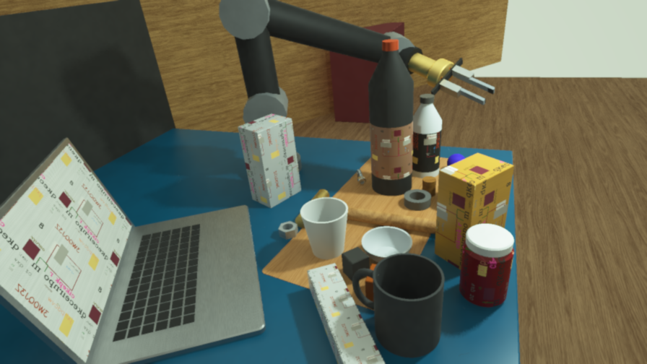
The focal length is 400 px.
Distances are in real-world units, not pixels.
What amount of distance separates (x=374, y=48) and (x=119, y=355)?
0.854 metres

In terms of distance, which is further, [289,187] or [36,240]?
[289,187]

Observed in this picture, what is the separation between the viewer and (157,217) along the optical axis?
857 mm

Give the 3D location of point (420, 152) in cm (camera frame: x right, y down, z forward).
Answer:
(21.5, -6.5, 87.5)

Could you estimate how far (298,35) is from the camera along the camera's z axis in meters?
0.886

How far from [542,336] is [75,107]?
69.24 inches

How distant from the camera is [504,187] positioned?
23.39 inches

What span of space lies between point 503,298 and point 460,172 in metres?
0.187

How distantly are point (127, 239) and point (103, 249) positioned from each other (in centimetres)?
9.5

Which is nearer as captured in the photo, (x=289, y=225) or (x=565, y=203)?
(x=289, y=225)

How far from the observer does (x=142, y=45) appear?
1.223m

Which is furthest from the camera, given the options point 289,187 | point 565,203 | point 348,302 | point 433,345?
point 565,203

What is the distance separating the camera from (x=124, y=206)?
3.005 feet

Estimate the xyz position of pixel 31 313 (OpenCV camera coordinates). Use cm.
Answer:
(-34.2, 15.4, 46.2)

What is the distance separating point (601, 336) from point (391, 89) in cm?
142.0

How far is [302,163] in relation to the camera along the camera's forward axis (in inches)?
40.60

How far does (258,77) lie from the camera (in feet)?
2.816

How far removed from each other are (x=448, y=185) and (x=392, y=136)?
8.62 inches

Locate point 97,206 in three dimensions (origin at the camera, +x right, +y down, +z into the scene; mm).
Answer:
(-402, 43, 702)

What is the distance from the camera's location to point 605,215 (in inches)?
84.74

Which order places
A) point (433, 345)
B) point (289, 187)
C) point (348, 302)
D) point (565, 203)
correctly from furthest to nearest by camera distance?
point (565, 203), point (289, 187), point (348, 302), point (433, 345)

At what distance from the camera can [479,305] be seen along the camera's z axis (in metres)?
0.555

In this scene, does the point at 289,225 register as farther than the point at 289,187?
No
